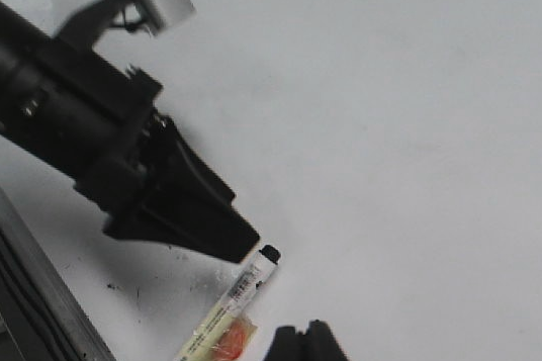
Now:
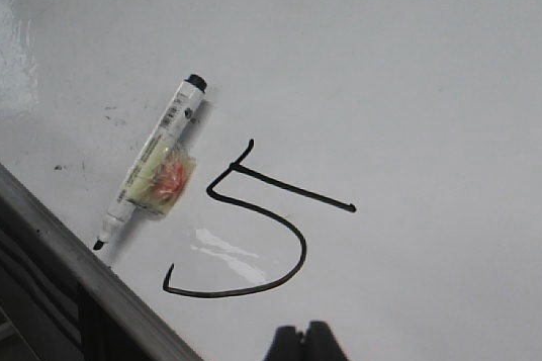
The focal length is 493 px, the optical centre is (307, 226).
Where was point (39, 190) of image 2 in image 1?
[90, 307]
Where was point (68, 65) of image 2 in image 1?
hidden
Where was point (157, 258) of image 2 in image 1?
out of view
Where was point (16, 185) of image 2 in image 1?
[66, 294]
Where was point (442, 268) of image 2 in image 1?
out of view
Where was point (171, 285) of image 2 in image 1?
out of view
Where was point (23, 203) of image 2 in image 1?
[72, 319]
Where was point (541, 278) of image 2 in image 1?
out of view
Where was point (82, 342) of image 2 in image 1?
out of view
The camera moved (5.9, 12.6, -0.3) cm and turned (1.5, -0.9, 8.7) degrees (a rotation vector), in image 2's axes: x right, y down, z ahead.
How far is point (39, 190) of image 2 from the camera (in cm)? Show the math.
Match in image 1: (90, 307)
Lens distortion: small
With the camera's turn undone = (90, 307) rotated by (-1.5, 0.9, -8.7) degrees = (114, 351)
Parallax in y = 351 - 190 = 161 px
Pixels from centre = 351 - 226 = 125 px
Depth = (focal length * move down - pixels from centre * move ahead) / parallax = (493 * 12.6 - 125 * (-0.3)) / 161 = (6211.8 - (-37.5)) / 161 = 6249.3 / 161 = 38.8 cm
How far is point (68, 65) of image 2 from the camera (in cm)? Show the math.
Match in image 1: hidden, so can't triangulate
Estimated depth ≈ 43.0 cm
